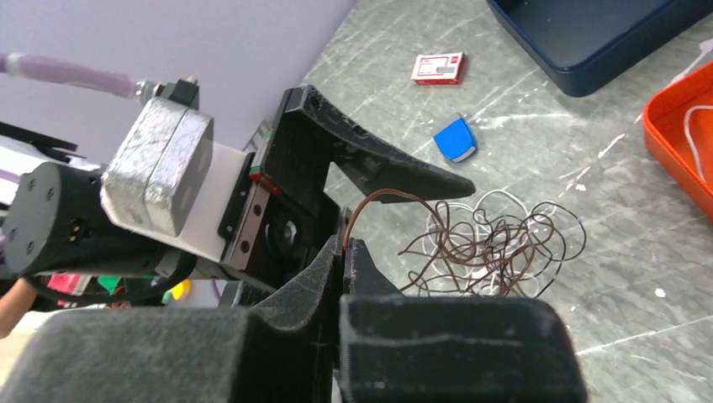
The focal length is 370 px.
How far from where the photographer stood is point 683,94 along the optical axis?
0.303 meters

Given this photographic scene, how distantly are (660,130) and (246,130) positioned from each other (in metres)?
0.656

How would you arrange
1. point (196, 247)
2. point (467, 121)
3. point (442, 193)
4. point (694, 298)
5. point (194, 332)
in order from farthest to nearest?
1. point (467, 121)
2. point (694, 298)
3. point (442, 193)
4. point (196, 247)
5. point (194, 332)

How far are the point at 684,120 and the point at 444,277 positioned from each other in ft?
0.892

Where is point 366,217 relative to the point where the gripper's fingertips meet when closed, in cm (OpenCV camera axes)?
(1.0, 0.6, 37.9)

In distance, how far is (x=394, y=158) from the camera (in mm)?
218

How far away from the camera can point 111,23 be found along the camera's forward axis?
1.707 feet

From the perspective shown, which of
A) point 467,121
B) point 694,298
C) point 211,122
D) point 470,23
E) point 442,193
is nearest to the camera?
point 211,122

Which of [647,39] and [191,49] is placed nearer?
[647,39]

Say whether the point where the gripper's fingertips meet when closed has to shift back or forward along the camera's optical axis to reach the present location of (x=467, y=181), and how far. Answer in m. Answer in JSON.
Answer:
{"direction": "forward", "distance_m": 0.075}

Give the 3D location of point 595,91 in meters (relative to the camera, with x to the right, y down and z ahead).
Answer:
(0.241, -0.113, 0.375)

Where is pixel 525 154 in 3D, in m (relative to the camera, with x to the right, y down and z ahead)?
(0.181, -0.050, 0.405)

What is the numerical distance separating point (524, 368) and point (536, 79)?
457 mm

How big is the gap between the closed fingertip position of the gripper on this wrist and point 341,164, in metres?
0.094

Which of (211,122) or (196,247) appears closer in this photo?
(211,122)

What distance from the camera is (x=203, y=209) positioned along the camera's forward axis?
16.8 cm

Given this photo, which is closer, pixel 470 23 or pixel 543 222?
pixel 543 222

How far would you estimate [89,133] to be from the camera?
0.597m

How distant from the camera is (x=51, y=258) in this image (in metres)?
0.167

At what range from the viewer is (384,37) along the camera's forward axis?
0.593m

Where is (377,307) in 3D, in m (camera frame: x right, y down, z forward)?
(0.001, 0.010, 0.034)

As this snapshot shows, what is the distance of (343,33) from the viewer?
2.180 ft

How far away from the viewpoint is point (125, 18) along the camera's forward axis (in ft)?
1.721

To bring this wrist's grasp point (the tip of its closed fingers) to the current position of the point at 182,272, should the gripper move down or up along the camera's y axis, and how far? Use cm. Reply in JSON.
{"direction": "down", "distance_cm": 2.5}

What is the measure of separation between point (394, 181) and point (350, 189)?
0.329m

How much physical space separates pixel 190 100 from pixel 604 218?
364 millimetres

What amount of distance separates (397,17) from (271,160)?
1.619 feet
